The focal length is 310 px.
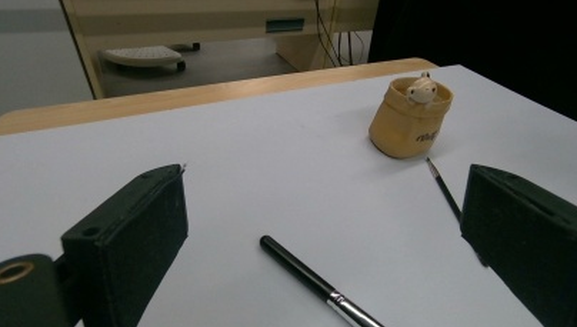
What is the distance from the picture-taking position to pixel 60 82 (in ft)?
3.979

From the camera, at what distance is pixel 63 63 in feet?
3.898

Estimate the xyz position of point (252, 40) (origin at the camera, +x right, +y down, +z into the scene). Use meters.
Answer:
(-0.282, -0.956, 2.401)

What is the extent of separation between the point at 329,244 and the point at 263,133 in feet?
0.586

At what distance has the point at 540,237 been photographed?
67 millimetres

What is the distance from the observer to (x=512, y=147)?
1.400 ft

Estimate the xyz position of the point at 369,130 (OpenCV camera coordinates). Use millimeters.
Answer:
(104, -42, 399)

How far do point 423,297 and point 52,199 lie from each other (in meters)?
0.334

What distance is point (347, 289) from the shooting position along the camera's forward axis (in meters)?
0.244

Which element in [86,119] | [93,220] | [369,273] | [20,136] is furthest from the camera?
[86,119]

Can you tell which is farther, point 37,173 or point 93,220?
point 37,173

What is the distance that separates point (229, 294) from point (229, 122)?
236 millimetres

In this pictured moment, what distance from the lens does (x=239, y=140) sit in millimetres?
380

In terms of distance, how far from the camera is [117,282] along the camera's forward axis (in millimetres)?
63

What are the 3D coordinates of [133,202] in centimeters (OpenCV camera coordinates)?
(-3.6, 0.9, 7.2)

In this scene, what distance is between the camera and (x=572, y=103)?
901mm

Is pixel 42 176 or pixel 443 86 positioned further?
pixel 443 86

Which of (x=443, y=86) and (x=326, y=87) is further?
(x=326, y=87)

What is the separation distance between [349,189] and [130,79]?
1.782 m

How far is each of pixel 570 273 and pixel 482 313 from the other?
0.728ft

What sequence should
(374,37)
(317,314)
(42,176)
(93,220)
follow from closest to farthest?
(93,220) → (317,314) → (42,176) → (374,37)

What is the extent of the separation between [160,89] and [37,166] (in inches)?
59.52

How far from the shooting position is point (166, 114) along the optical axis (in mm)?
409
